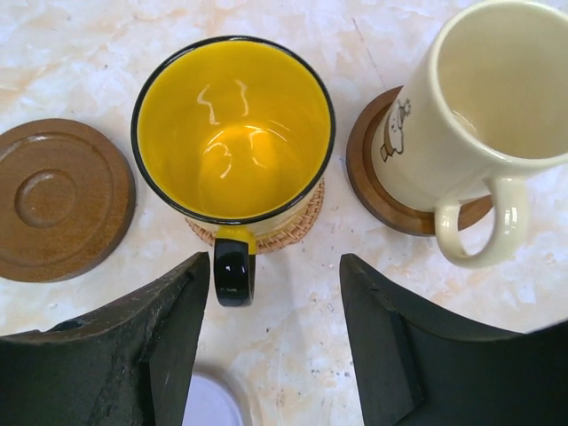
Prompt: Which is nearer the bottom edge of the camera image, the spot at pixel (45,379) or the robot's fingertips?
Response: the spot at pixel (45,379)

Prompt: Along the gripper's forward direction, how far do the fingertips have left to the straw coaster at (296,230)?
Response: 5.9 cm

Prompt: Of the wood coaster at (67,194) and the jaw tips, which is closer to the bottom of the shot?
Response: the jaw tips

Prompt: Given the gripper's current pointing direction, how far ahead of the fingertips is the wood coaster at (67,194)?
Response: 7.6 cm

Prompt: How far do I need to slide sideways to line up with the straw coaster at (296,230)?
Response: right: 1.2 cm

